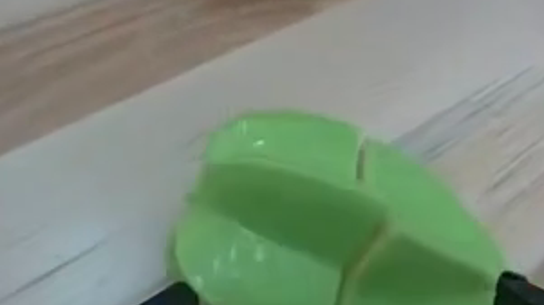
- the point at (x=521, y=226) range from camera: 16 centimetres
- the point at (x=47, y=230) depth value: 13 centimetres
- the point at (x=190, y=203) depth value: 13 centimetres
